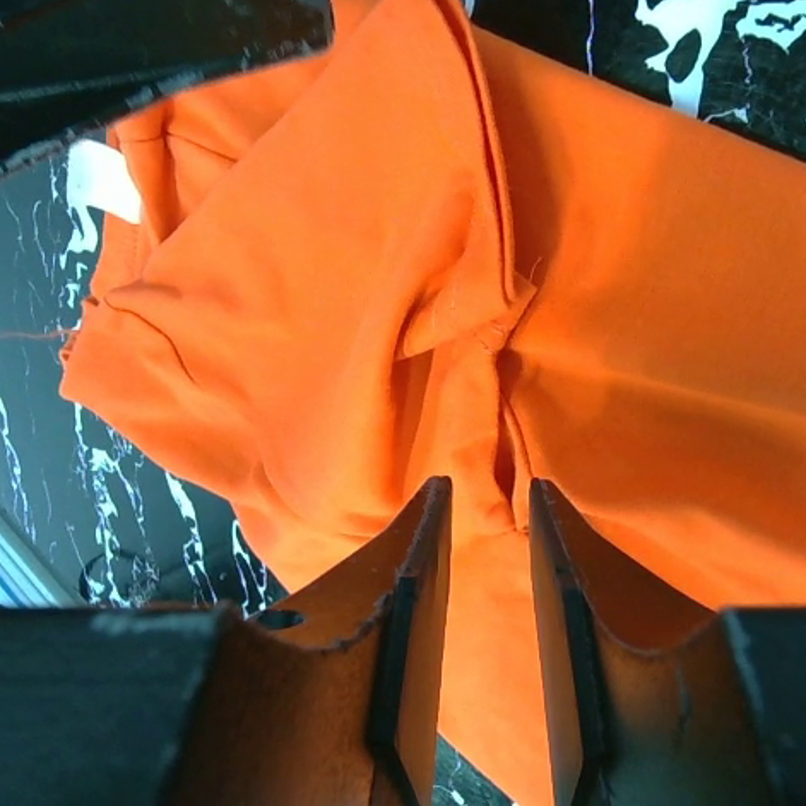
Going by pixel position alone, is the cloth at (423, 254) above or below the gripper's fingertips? above
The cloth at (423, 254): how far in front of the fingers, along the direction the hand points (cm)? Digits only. 5.2
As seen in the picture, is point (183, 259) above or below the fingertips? above
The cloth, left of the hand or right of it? left
